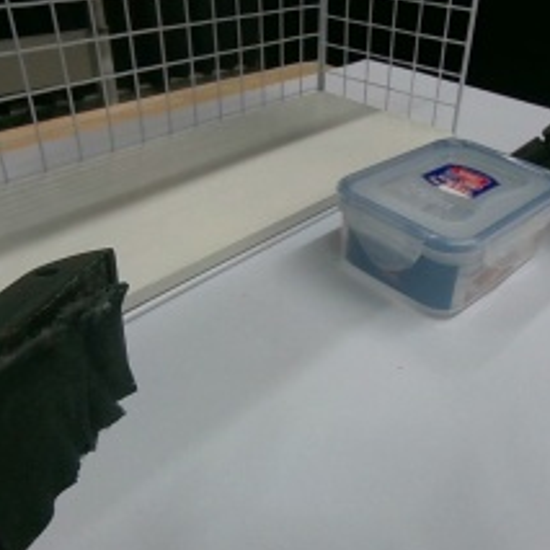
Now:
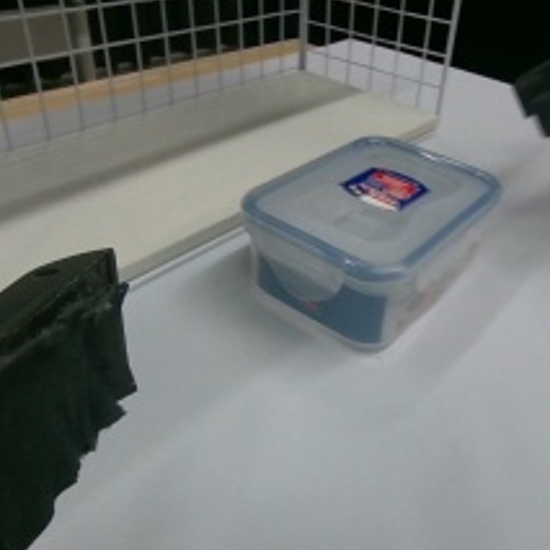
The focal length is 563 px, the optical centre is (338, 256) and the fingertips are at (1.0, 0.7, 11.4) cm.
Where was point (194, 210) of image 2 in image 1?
[223, 224]
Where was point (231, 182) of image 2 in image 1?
[257, 198]
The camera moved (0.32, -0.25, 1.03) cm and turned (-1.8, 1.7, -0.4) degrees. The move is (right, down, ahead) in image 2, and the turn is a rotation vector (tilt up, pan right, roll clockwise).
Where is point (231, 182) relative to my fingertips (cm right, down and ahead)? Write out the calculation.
Match in image 1: (257, 198)
Lens distortion: small
With the camera's turn undone = (257, 198) rotated by (1.8, -1.7, 0.4) degrees = (240, 179)
Shift in x = 240 - 231 = 9 px, too small to triangulate
Depth by eye ≈ 35.2 cm
Right of the camera = (x - centre x) · depth / focal length = (231 - 338) · 35.2 / 563 = -6.7 cm
Down from the camera = (y - centre y) · depth / focal length = (182 - 256) · 35.2 / 563 = -4.6 cm
From the fingertips = (right, down, depth) - fingertips = (-6.7, -4.6, 35.2) - (1.0, 0.7, 11.4) = (-7.7, -5.3, 23.8) cm
Would the fingertips close on that exact spot? no
